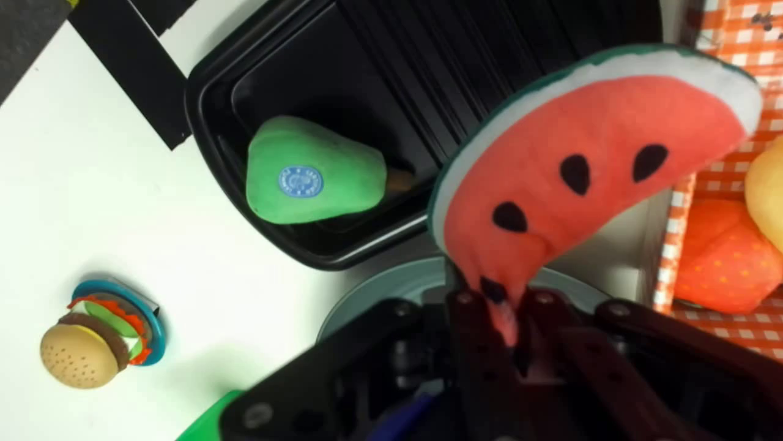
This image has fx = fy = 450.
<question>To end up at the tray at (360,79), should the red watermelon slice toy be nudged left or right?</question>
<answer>left</answer>
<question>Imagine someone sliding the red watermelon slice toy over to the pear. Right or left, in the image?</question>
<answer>left</answer>
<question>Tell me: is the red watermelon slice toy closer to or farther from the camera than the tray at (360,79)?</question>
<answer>closer</answer>
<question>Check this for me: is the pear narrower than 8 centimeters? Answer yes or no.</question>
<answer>yes</answer>
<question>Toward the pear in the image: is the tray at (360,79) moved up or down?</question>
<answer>down</answer>
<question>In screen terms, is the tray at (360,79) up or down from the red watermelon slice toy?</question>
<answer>up</answer>
